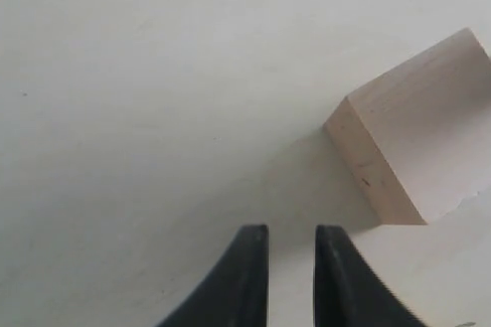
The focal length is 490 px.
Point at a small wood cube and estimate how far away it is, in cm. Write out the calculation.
Position in the image: (436, 130)
Endpoints: (393, 68), (472, 195)
Apparent span = sqrt((472 - 393)^2 + (195 - 68)^2) = 150 px
Physical span: about 7.6 cm
Distance from the camera = focal length * physical span / apparent span = 490 * 7.6 / 150 = 24.8 cm
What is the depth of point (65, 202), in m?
0.305
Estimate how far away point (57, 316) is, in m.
0.293
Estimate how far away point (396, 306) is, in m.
0.083
